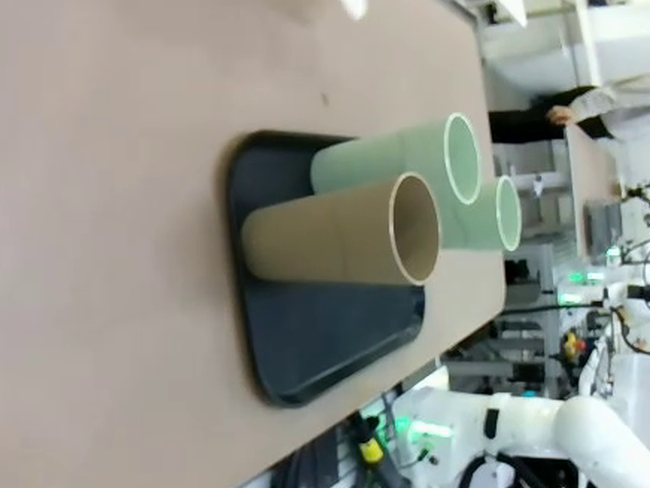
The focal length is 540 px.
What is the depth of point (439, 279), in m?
0.826
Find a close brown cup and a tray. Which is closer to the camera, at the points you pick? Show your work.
Close brown cup: at (371, 232), depth ≈ 38.4 cm
Tray: at (312, 335), depth ≈ 55.5 cm
Compare the depths: 38.4 < 55.5
Closer: close brown cup
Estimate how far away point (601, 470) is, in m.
0.813
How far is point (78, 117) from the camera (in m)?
0.325
